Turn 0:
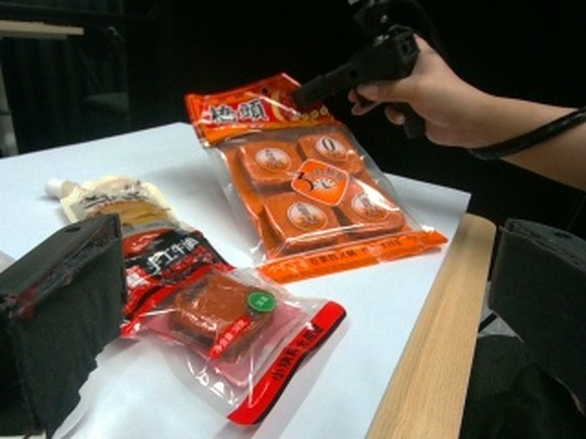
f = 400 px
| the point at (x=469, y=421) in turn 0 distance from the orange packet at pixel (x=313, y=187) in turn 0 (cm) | 22.8 |
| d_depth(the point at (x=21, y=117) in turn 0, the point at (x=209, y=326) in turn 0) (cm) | 187.1 |
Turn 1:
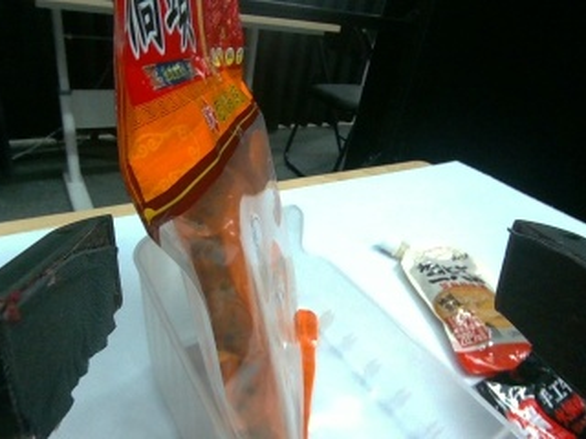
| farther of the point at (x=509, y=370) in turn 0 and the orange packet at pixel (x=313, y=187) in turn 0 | orange packet at pixel (x=313, y=187) in turn 0 |
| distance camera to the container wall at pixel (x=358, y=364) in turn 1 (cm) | 28.0 |
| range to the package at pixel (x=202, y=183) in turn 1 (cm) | 10.7 |
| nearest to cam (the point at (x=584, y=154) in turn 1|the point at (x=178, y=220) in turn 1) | point at (x=178, y=220) in turn 1 |
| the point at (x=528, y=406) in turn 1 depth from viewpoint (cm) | 26.4 |
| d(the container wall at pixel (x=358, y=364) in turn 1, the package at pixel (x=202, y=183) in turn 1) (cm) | 21.7 |
